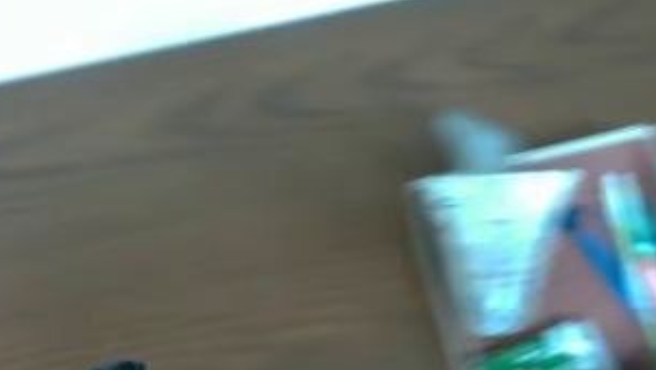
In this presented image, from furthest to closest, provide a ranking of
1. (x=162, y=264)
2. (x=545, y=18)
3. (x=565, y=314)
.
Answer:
(x=545, y=18), (x=162, y=264), (x=565, y=314)

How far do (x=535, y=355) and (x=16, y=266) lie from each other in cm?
43.5

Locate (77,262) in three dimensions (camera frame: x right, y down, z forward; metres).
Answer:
(-0.203, 0.063, 0.647)

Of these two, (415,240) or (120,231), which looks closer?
(415,240)

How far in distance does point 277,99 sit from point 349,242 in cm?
17.7

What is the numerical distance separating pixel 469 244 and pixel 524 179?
0.06 metres

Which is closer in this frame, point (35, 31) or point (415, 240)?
point (415, 240)

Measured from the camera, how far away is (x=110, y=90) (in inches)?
29.43

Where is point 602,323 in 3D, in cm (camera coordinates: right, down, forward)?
(21.5, 11.0, 53.3)

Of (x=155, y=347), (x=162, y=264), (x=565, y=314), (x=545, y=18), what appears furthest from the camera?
(x=545, y=18)

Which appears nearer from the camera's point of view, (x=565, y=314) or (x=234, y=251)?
(x=565, y=314)

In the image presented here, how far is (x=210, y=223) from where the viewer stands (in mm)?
646

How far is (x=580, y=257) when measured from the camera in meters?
0.56

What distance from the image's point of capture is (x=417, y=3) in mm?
750

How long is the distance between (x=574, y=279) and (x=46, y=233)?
17.71 inches

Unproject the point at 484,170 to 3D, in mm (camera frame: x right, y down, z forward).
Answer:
(99, -9, 438)

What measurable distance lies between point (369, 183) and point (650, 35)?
332 millimetres

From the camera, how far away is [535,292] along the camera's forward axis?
1.821 feet

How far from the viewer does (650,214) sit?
0.54 meters

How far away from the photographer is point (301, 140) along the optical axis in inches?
26.70

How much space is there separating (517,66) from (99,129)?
15.99 inches

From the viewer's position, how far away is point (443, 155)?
2.111ft

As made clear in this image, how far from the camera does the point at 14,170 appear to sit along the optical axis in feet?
2.33
